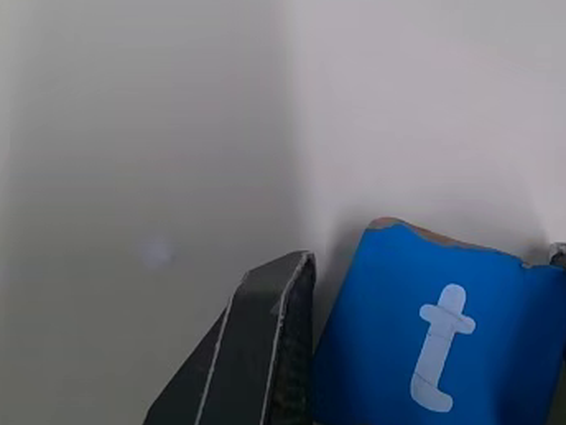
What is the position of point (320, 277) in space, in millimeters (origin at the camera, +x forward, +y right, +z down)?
(108, 6, 11)

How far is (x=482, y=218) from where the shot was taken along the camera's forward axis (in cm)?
10.8

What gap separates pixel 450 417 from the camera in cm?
8.5

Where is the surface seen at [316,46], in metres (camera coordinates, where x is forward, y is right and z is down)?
(0.123, 0.006, -0.031)

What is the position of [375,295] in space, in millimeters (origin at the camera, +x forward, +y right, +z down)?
(93, 13, 12)

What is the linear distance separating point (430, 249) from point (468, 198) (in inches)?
0.86

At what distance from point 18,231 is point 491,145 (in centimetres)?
8.4

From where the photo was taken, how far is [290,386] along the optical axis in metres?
0.075

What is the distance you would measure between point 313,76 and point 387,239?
4.0cm

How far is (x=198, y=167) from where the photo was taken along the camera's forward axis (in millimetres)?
117

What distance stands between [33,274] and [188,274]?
0.026 meters

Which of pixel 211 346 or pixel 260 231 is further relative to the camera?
pixel 260 231

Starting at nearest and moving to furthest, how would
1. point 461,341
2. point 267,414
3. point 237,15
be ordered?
point 267,414 → point 461,341 → point 237,15

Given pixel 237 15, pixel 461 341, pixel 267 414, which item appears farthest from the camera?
pixel 237 15

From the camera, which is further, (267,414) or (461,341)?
(461,341)

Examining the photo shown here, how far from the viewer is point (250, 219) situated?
113mm

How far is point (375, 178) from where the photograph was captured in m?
0.113

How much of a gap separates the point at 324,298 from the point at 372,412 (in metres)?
0.023

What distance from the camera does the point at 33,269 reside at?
0.112 m

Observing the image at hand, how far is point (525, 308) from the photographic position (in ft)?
0.287

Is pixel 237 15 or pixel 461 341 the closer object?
pixel 461 341

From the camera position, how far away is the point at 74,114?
12.3 centimetres
